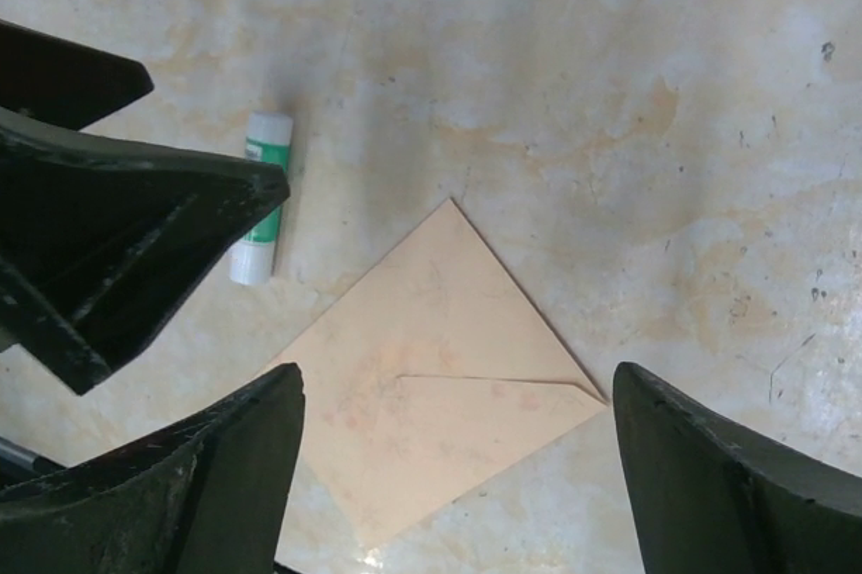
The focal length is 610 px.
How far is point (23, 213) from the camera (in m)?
0.135
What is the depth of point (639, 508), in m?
0.127
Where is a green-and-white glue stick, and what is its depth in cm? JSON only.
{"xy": [269, 127], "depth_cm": 27.4}
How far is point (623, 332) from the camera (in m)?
0.249
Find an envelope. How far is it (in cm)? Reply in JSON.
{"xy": [446, 384], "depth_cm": 28.3}
